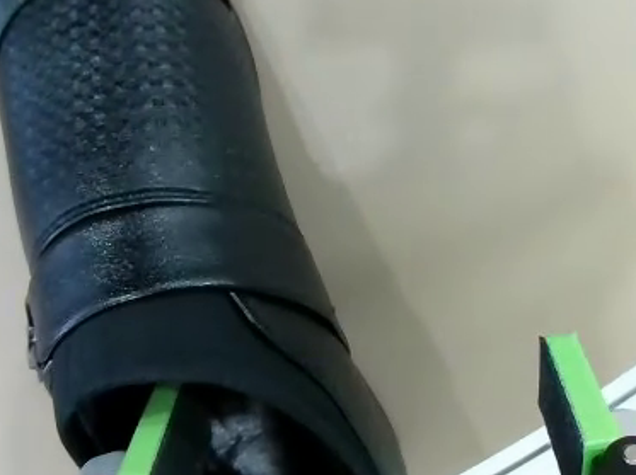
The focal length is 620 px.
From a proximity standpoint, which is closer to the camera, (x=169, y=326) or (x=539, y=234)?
(x=169, y=326)

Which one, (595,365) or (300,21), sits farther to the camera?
(595,365)

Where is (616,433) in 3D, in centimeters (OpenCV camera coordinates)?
(5.2, 3.6, 9.8)

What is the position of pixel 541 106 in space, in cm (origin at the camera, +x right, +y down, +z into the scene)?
(7.4, -4.3, 19.3)

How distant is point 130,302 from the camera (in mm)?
127

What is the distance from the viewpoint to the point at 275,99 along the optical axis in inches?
7.81

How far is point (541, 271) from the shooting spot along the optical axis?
0.205 m

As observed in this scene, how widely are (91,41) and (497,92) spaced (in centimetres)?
12.7

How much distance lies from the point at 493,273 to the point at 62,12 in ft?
0.524

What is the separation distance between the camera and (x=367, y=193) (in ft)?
0.667

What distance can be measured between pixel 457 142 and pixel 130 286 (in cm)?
11.8

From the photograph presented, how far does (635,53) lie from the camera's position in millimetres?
186

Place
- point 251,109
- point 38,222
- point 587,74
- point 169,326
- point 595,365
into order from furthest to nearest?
1. point 595,365
2. point 587,74
3. point 251,109
4. point 38,222
5. point 169,326

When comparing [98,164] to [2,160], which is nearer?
[98,164]

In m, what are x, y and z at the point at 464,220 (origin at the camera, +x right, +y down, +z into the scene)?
(0.049, -0.005, 0.203)

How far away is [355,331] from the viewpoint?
0.214 meters

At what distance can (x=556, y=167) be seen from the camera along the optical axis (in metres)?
0.197

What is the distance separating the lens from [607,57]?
18.7 cm

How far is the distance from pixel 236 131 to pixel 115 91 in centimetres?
3.3

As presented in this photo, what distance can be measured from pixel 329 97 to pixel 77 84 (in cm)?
8.3

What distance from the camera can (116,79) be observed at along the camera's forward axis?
0.148 m

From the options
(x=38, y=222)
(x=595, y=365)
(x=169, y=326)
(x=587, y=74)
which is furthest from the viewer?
(x=595, y=365)

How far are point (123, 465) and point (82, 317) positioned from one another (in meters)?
0.034
